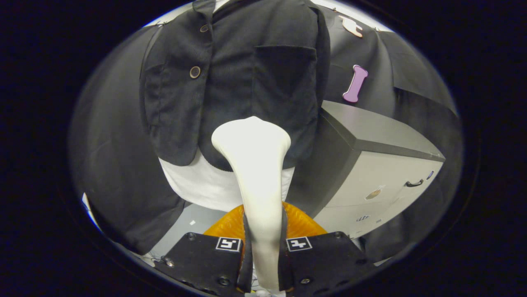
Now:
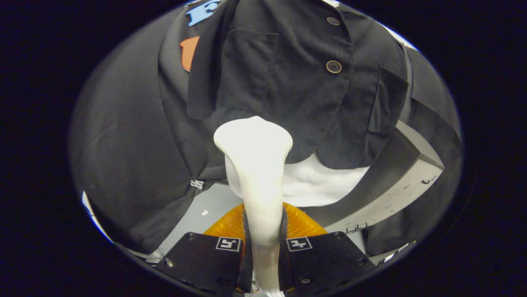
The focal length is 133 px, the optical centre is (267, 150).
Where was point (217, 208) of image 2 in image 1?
[204, 218]
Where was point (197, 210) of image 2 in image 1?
[185, 221]
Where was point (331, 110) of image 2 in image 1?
[194, 115]
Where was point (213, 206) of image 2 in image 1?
[199, 217]
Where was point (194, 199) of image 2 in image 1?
[183, 210]
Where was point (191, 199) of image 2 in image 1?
[181, 210]
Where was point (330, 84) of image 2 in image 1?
[188, 93]
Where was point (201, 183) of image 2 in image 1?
hidden
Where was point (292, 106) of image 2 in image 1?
[173, 119]
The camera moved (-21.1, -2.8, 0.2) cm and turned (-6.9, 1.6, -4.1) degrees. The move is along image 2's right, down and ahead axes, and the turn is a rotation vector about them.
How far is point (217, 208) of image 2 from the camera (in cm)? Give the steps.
In image 1: (204, 218)
Lens distortion: too large to triangulate
Depth by eye ~ 102.5 cm
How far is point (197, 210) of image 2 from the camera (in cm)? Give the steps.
In image 1: (185, 221)
Lens distortion: too large to triangulate
Depth by eye ~ 97.2 cm
